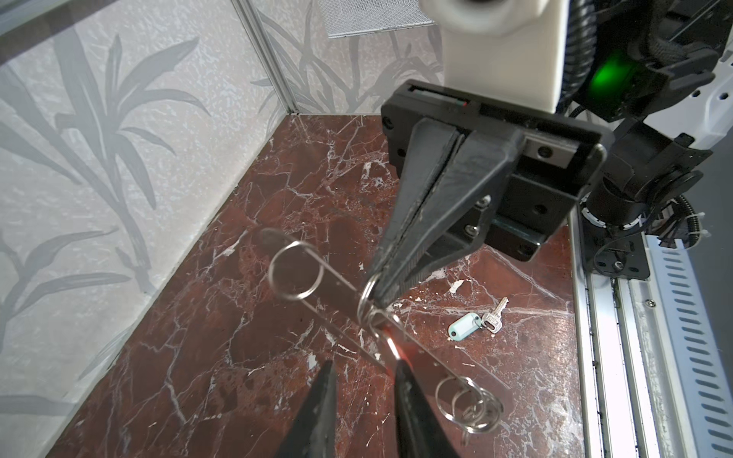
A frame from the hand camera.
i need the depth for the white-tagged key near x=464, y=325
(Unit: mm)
362 millimetres
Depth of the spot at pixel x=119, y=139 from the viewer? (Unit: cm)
46.6 centimetres
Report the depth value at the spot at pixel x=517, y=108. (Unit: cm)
11.9 centimetres
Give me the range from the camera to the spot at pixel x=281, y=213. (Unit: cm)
56.6 centimetres
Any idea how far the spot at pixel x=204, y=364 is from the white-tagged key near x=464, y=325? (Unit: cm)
41.5 centimetres
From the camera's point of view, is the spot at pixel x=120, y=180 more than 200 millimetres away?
yes
